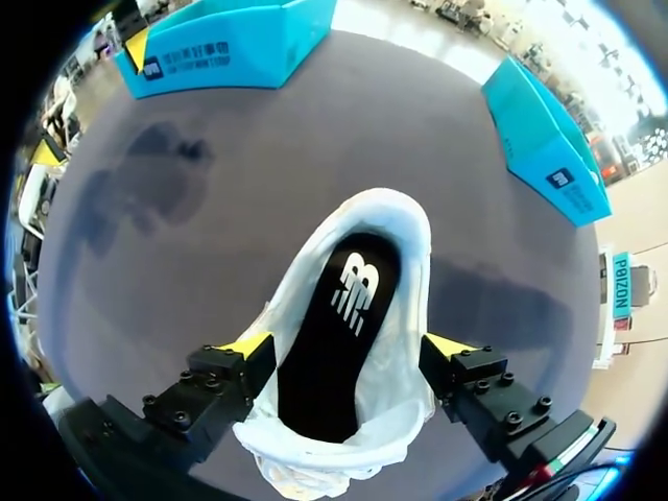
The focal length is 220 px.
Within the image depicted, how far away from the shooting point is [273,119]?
232mm

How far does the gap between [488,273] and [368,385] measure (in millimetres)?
213

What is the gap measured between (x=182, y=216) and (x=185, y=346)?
5.49 inches

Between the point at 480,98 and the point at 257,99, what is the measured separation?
0.482 m

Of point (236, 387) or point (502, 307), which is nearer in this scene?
point (236, 387)

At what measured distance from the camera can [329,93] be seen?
25.6 centimetres

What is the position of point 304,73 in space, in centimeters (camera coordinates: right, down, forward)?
(-7.2, -29.6, 25.9)

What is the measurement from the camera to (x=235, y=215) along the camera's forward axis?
0.202 metres

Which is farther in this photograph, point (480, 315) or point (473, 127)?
point (473, 127)

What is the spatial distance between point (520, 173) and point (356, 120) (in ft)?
1.038

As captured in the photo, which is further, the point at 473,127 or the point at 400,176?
the point at 473,127

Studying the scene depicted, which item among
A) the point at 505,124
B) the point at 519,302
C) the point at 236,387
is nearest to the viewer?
the point at 236,387

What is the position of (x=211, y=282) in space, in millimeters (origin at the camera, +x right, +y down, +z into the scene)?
(-136, 25, 186)

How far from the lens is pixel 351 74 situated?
0.276m

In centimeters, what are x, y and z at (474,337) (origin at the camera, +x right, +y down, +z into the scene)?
(15.6, 10.1, 22.9)

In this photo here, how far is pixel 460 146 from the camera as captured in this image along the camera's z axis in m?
0.284

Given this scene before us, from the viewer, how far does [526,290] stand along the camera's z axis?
26.2 cm

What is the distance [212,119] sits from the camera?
0.708ft

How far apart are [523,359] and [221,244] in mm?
447

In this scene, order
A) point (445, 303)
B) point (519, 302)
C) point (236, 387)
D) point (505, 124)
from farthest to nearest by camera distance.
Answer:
1. point (505, 124)
2. point (519, 302)
3. point (445, 303)
4. point (236, 387)

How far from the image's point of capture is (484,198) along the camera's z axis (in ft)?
0.894

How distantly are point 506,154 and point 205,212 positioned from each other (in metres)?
0.488

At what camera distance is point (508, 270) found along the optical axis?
259mm
